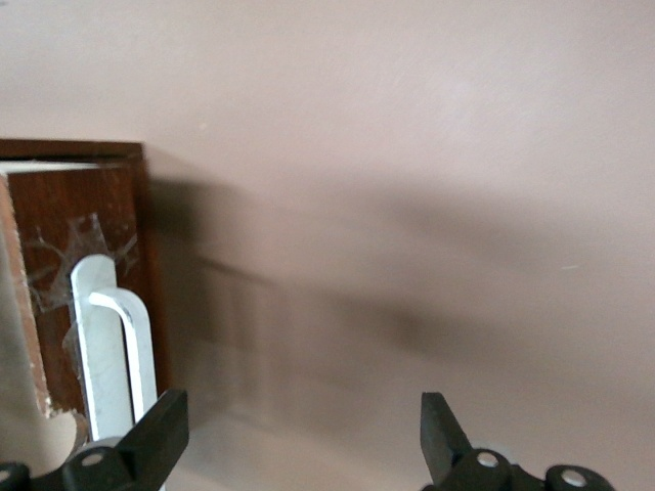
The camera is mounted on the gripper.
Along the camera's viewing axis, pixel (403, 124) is three hundred fifteen millimetres out.
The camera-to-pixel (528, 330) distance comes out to three hundred twenty-eight millimetres.
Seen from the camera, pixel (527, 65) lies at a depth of two hundred seventy-eight millimetres.
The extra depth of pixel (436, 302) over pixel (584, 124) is seventy millimetres.
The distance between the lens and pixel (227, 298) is four hundred sixteen millimetres.
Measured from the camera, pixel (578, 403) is three hundred thirty-two millimetres away.
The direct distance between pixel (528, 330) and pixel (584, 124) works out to one hundred sixty-four millimetres.
